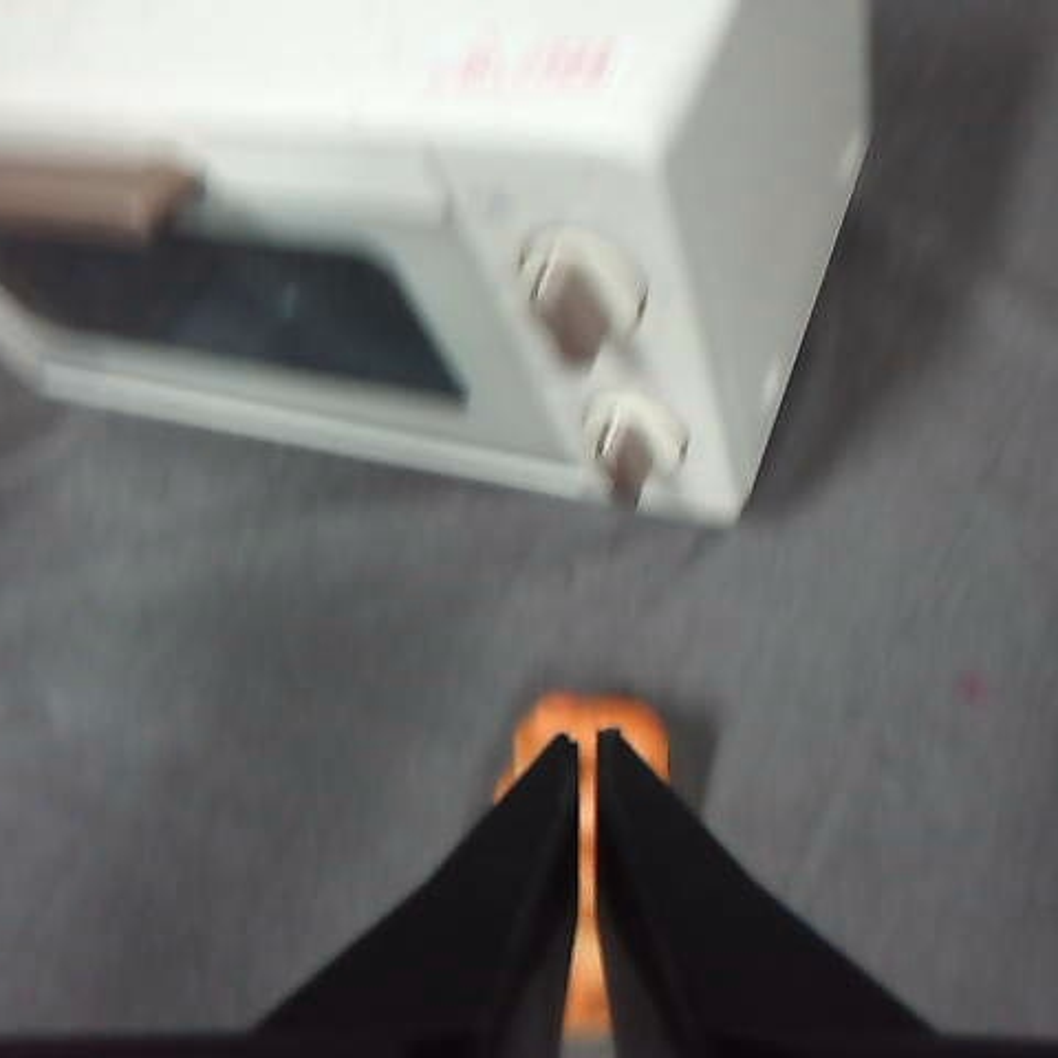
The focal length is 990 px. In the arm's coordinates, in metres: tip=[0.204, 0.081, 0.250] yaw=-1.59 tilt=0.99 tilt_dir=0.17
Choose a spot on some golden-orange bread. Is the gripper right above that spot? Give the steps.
Golden-orange bread: pixel (560, 715)
Where the gripper would land: (783, 1027)
Error right in the image ≈ -0.063 m
Error up in the image ≈ 0.094 m
Image right, in the arm's axes = (cos(yaw), sin(yaw)) = (cos(-1.59), sin(-1.59)) = (-0.019, -1.000)
Image up, in the arm's axes = (-sin(yaw), cos(yaw)) = (1.000, -0.019)
Move = error right * image right + error up * image up = -0.063 * (-0.019, -1.000) + 0.094 * (1.000, -0.019) = (0.095, 0.061) m
New position = tip + move = (0.204, 0.081) + (0.095, 0.061) = (0.299, 0.142) m
Distance to move = sqrt(0.095^2 + 0.061^2) = 0.113 m
Lined up (within 0.02 m)? 0.113 >= 0.02, so no
